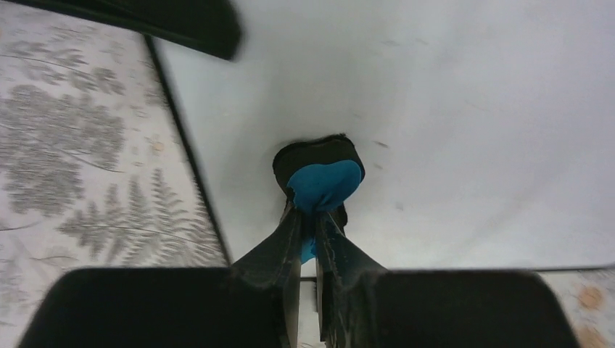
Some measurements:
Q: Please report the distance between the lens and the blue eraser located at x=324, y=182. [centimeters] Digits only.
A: 13
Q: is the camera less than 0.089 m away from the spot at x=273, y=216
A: No
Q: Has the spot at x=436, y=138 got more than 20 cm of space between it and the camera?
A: No
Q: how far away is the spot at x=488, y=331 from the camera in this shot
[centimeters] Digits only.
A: 3
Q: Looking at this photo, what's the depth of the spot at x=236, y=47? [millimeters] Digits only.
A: 109
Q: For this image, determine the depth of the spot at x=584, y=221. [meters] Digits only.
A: 0.19
